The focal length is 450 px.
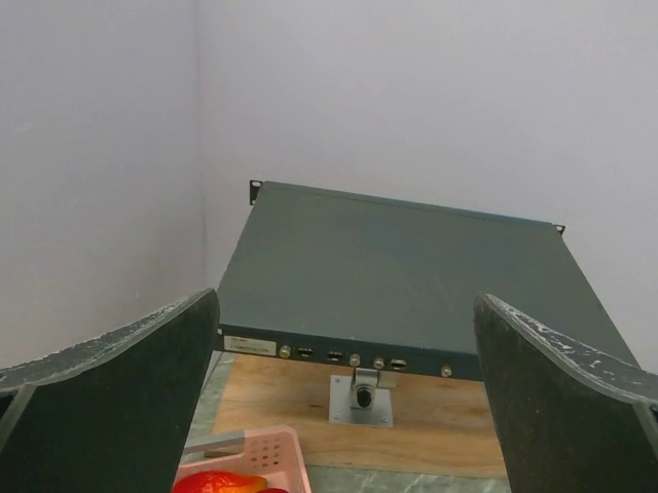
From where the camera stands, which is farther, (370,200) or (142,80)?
(370,200)

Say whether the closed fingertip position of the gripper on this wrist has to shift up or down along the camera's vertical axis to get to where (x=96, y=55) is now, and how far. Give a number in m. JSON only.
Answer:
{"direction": "up", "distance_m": 0.207}

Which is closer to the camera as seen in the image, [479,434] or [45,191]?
[45,191]

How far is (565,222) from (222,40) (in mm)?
617

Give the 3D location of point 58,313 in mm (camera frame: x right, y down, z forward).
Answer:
(-266, 67, 457)

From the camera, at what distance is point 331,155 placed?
0.725 metres

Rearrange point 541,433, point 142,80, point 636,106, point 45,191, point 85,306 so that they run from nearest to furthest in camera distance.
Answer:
point 541,433 < point 45,191 < point 85,306 < point 142,80 < point 636,106

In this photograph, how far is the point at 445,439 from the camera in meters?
0.670

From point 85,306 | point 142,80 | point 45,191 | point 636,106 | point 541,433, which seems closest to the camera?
point 541,433

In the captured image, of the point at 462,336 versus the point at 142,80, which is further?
the point at 142,80

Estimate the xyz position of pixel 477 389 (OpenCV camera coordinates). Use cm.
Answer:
(26.3, 25.3, 76.2)

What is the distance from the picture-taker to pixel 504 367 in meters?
0.113

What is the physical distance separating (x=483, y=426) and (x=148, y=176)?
2.043 feet

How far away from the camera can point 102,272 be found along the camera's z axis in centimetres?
52.1

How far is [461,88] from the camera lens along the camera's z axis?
25.52 inches

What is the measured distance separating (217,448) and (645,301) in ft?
2.488

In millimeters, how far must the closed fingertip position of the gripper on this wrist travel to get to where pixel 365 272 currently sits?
365

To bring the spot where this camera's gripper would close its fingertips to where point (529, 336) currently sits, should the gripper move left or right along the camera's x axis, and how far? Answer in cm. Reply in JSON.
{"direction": "right", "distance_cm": 4.1}

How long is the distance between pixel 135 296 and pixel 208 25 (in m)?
0.402

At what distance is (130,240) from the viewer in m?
0.570

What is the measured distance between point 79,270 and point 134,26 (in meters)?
0.275

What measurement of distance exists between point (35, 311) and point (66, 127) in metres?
0.172

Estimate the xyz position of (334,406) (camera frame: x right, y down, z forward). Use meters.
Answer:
(0.011, 0.254, 0.705)

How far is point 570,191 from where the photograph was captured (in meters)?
0.692

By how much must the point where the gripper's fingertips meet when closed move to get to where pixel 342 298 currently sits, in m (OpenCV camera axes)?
(0.010, 0.037, 0.323)

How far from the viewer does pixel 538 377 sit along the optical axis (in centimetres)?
9.1

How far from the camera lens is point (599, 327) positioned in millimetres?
474
